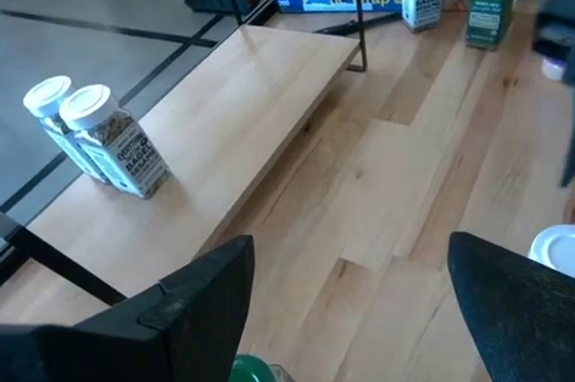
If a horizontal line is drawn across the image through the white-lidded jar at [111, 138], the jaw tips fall below it.
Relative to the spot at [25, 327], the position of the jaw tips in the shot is higher.
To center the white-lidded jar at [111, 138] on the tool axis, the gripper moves 182 mm left and 22 mm down.
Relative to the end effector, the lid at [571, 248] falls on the right.
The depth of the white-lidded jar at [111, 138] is 337 mm.
